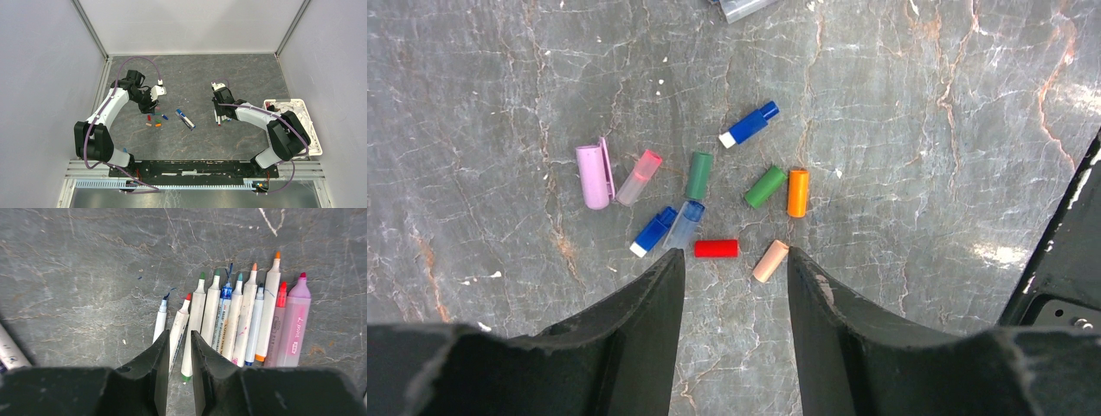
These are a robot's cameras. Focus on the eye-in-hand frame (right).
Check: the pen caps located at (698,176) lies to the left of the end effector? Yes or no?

yes

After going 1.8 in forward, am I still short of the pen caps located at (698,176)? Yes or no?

yes

